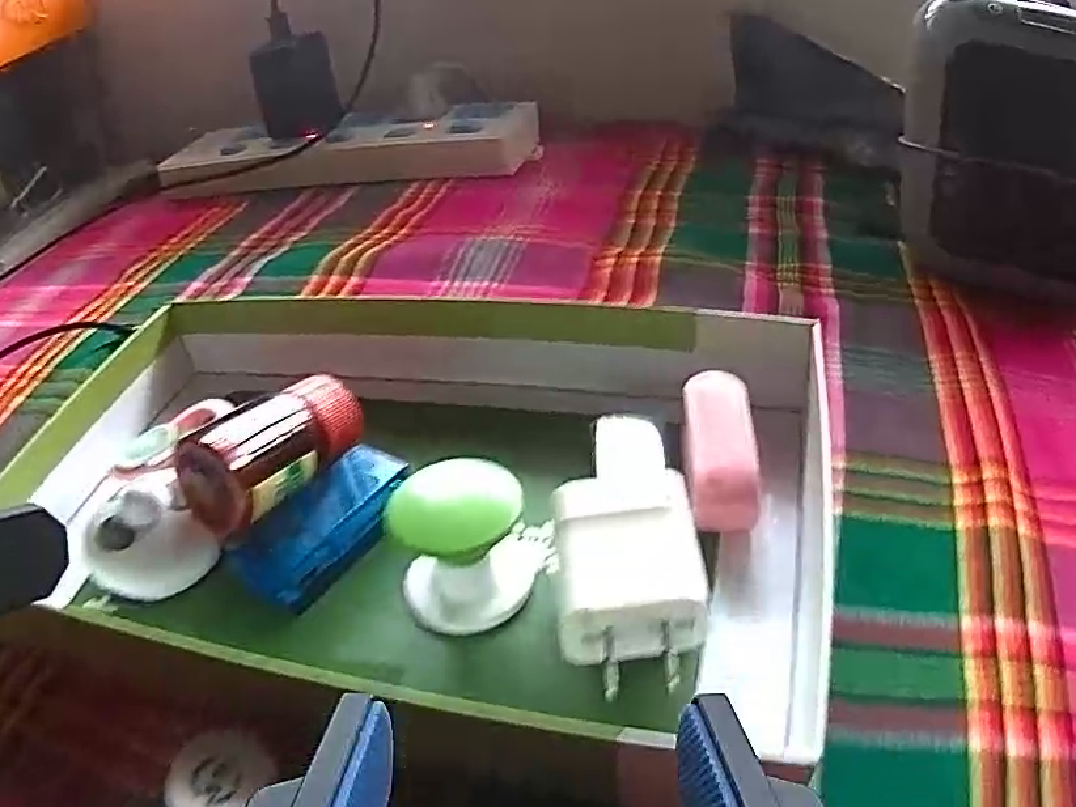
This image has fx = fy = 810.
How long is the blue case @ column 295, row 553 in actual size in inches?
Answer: 2.2 inches.
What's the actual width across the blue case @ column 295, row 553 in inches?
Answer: 1.0 inches.
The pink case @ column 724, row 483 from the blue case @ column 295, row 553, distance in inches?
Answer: 4.6 inches.
